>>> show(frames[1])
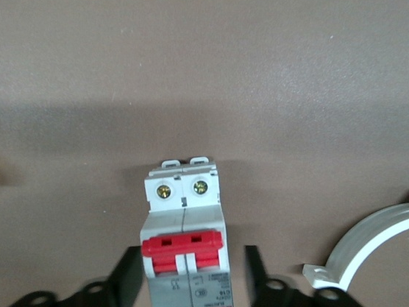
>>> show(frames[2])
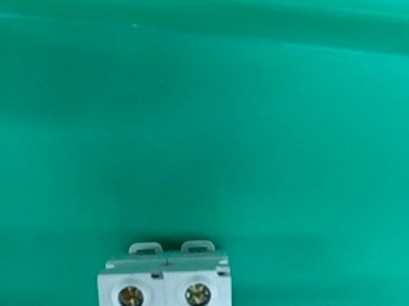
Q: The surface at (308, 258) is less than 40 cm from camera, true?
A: yes
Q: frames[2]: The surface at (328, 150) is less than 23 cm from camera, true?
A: yes
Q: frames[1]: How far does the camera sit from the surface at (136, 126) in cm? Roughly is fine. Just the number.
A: 17
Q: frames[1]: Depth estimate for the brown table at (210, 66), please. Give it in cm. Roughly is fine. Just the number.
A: 16
